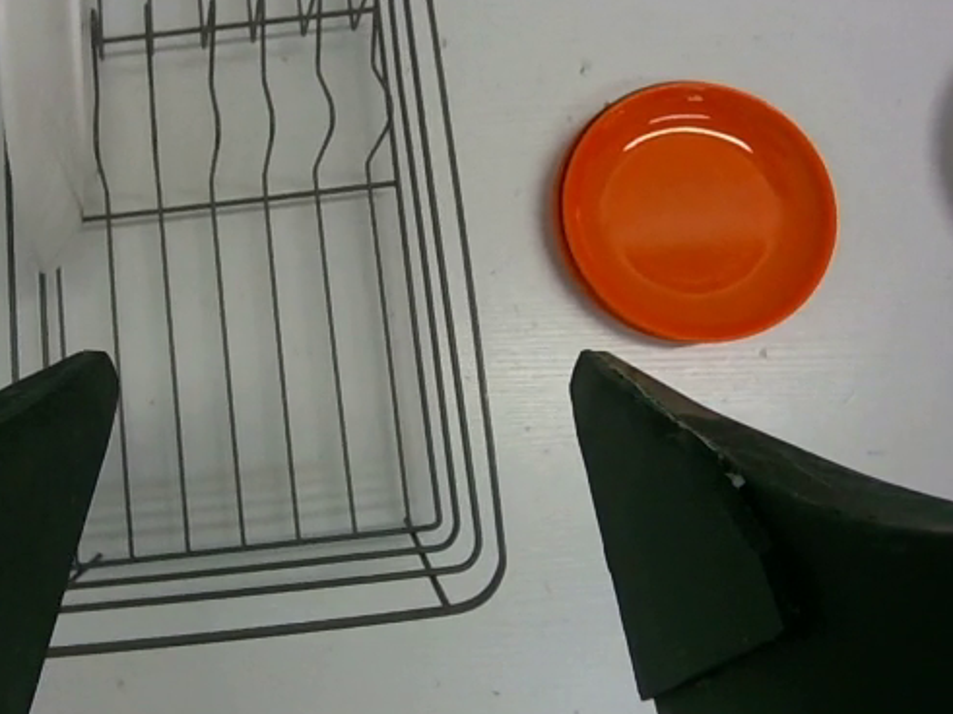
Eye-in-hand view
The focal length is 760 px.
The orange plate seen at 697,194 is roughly 0.15 m across.
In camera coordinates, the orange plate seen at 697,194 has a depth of 0.44 m.
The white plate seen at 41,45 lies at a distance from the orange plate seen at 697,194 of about 0.35 m.
